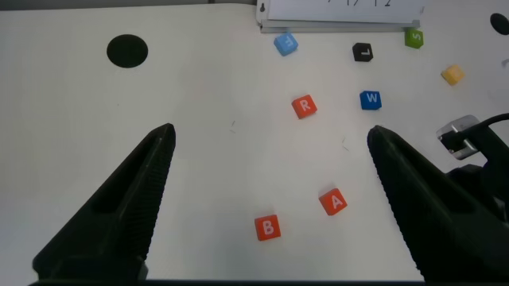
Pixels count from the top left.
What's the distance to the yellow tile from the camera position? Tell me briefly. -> In this image, the depth of the yellow tile is roughly 49.4 centimeters.
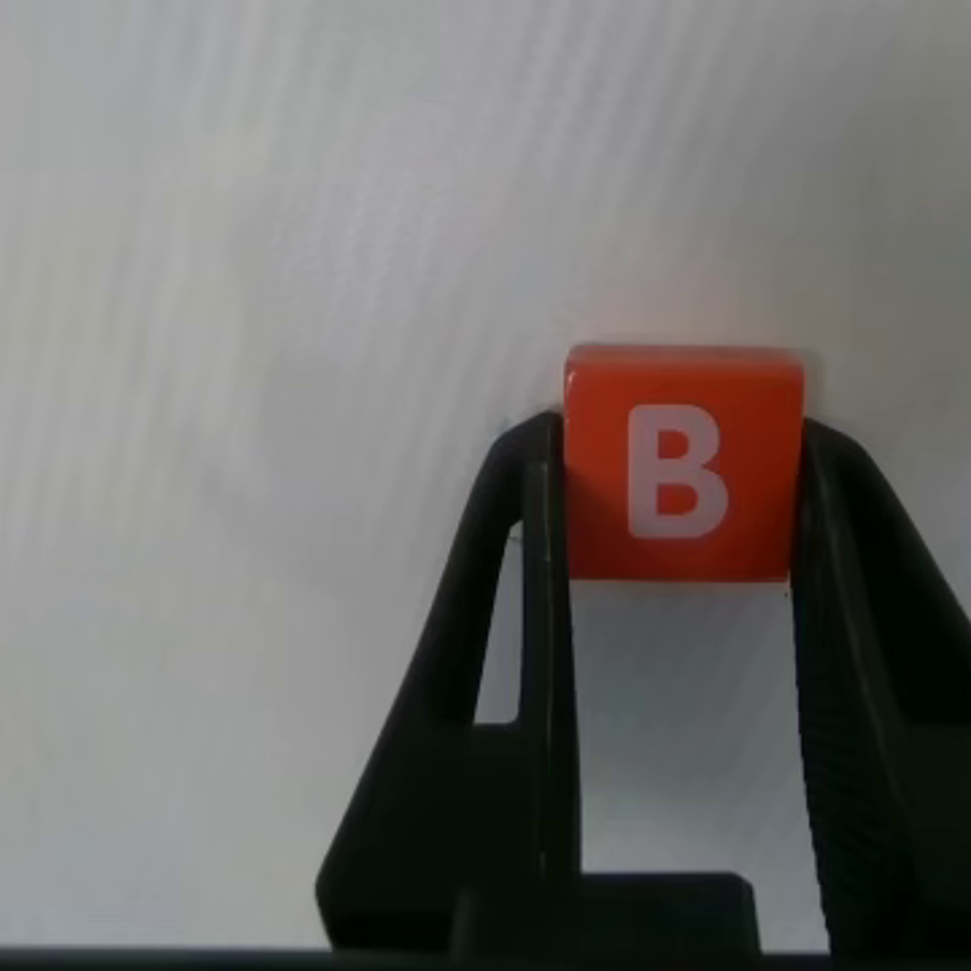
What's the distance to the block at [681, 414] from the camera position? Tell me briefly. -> In this image, the depth of the block at [681, 414] is roughly 11.0 centimeters.
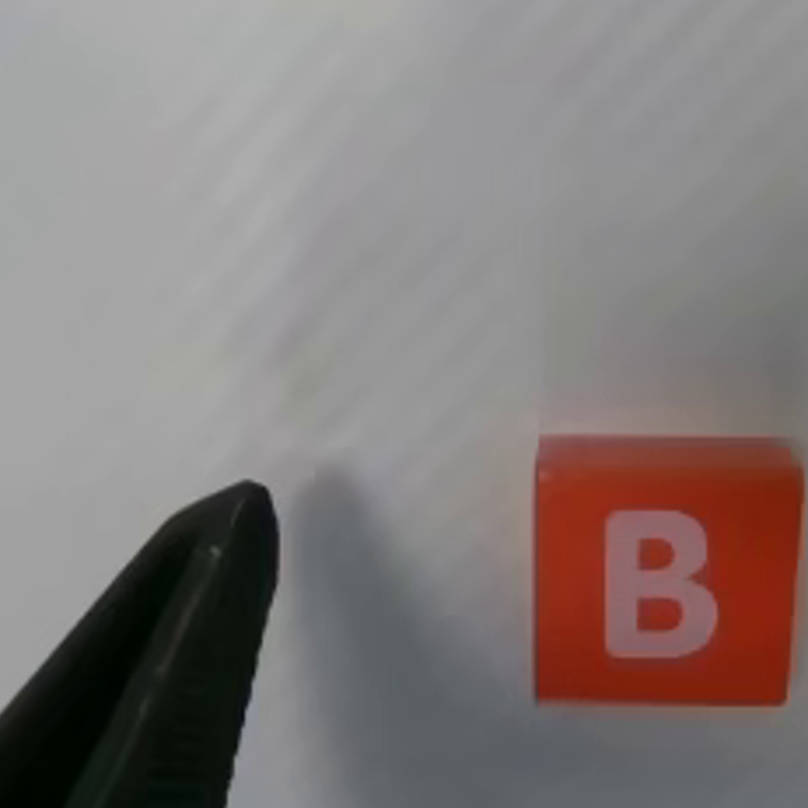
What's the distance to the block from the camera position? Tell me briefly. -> In this image, the depth of the block is roughly 12.7 centimeters.
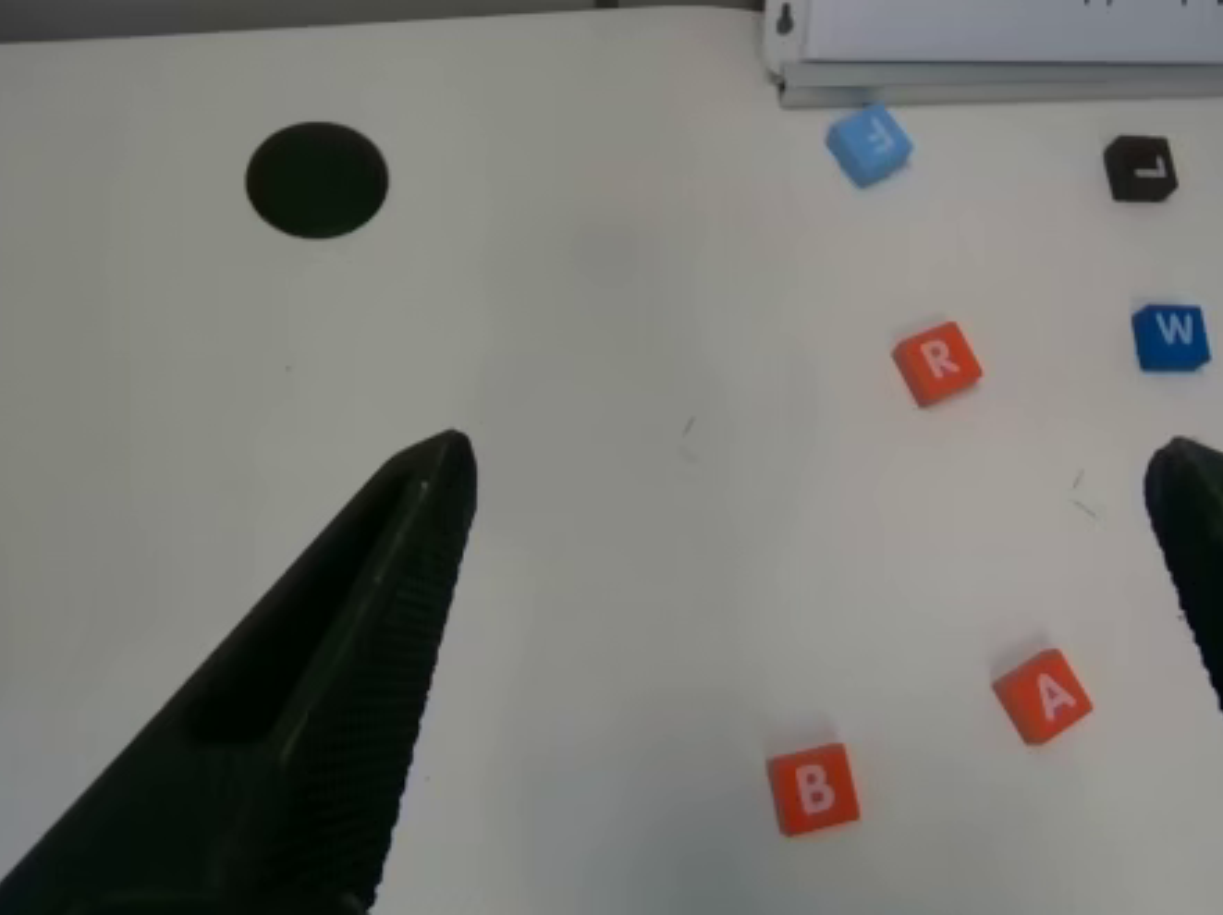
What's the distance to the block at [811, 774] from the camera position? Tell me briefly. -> In this image, the depth of the block at [811, 774] is roughly 34.8 centimeters.
